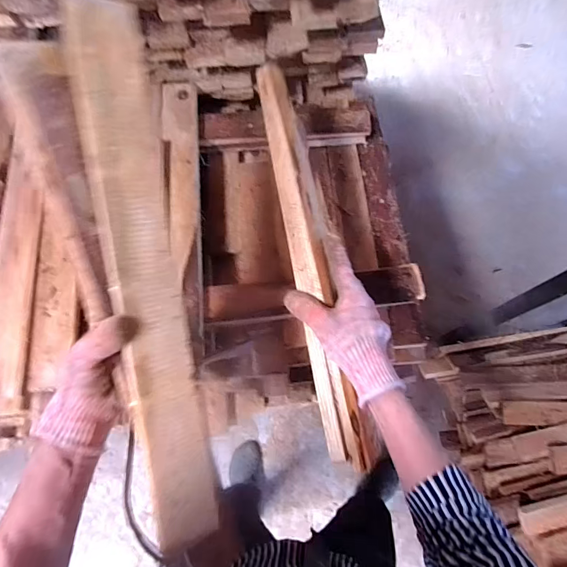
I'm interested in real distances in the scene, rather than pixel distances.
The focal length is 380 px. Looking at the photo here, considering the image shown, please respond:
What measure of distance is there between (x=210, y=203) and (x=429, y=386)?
99.2 centimetres

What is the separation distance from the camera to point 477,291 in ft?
4.413

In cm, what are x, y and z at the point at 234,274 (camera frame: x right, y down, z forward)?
(-7.4, -1.5, 61.2)

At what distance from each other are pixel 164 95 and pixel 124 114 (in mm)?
358

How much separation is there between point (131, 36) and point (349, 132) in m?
0.399

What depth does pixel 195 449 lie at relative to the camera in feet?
1.208

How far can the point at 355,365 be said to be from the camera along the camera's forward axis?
378 mm

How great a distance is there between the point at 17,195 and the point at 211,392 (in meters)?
0.407

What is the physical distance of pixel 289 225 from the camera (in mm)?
455

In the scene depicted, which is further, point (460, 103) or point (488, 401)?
point (460, 103)

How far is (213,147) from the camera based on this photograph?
654 millimetres

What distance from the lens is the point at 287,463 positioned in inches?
48.47

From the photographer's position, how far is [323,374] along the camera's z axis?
0.421 m

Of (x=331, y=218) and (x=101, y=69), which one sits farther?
(x=331, y=218)

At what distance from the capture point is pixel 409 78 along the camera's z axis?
1770 millimetres

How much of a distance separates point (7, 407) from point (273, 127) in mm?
468

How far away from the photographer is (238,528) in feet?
2.660

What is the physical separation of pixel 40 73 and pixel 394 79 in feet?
5.987

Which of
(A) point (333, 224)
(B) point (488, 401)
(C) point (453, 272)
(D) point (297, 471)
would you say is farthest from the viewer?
(C) point (453, 272)

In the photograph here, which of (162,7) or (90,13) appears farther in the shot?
(162,7)

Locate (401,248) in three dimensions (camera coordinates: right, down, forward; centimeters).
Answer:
(19.7, -5.8, 60.3)

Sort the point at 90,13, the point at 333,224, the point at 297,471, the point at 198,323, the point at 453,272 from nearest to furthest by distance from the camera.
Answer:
the point at 90,13 < the point at 198,323 < the point at 333,224 < the point at 297,471 < the point at 453,272

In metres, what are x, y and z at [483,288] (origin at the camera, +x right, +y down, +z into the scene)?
(0.757, 0.018, 1.353)
